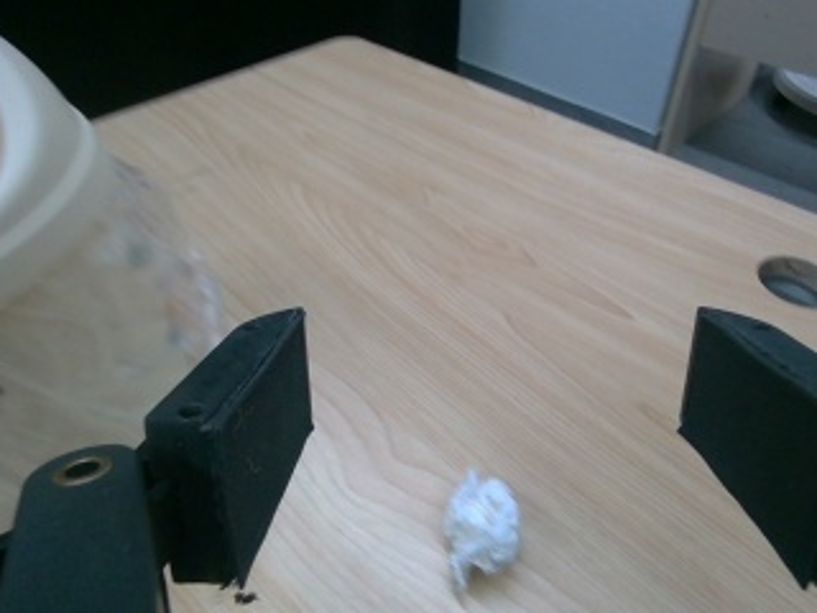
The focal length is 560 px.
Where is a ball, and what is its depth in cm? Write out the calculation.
Pixel: (481, 522)
Edges: (482, 476), (482, 573)
Apparent size = 573 - 476 = 97 px
Actual size ~ 3.7 cm
Depth = focal length * actual size / apparent size = 560 * 3.7 / 97 = 21.4 cm
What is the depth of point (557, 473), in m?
0.261
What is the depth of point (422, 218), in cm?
40.2
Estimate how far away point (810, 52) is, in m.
1.219
